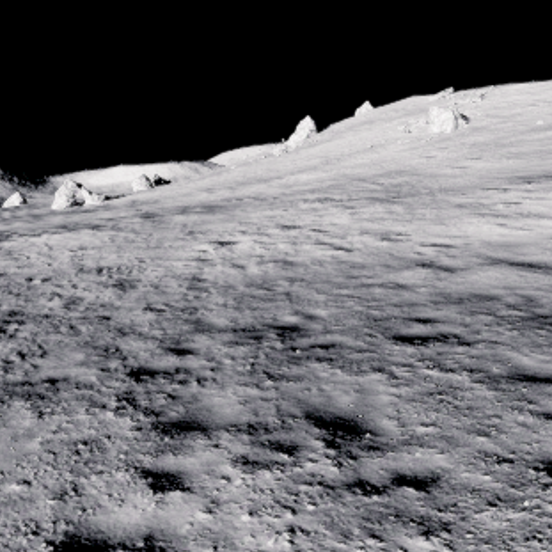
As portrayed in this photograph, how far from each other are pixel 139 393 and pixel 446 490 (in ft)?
14.5

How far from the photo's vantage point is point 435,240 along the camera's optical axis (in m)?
17.0

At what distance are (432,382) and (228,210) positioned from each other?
1036 inches

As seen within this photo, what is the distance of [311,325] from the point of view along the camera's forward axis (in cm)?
1013

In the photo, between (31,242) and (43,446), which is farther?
(31,242)

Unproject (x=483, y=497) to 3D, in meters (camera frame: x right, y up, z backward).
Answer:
(1.68, -1.80, -4.56)

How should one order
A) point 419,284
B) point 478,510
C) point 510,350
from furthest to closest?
point 419,284 > point 510,350 > point 478,510

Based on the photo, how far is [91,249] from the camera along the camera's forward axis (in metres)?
24.3

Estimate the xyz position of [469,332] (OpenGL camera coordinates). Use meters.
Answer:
(3.02, -0.89, -8.86)

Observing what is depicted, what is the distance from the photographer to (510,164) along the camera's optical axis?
3106 centimetres

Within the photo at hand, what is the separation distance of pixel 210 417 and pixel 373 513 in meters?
2.66

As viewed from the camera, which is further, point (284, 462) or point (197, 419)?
point (197, 419)

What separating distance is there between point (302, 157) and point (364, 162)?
1334 centimetres

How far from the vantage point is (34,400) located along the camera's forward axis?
25.5 feet

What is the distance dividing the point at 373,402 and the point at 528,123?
142 ft

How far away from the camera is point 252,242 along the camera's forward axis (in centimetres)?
2071

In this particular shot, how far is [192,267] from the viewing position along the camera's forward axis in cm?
1750

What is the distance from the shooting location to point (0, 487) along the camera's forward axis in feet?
18.0

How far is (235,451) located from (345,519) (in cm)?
162

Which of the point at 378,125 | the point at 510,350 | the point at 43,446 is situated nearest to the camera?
the point at 43,446

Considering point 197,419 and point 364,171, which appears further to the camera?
point 364,171

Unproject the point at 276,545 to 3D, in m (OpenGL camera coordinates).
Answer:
(0.00, -2.03, -4.21)

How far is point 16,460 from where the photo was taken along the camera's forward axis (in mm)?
6014
